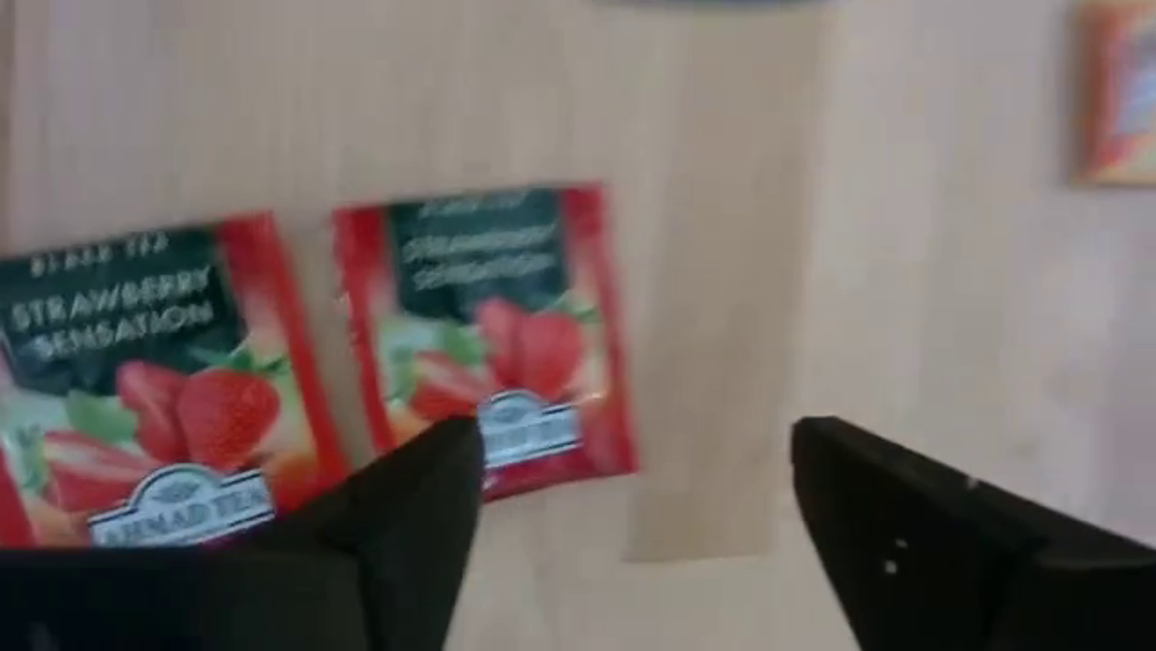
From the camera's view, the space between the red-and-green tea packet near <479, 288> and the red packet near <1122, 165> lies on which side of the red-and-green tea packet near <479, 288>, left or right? right
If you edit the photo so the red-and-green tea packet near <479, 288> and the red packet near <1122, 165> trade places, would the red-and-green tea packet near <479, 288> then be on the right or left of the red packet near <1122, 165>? right
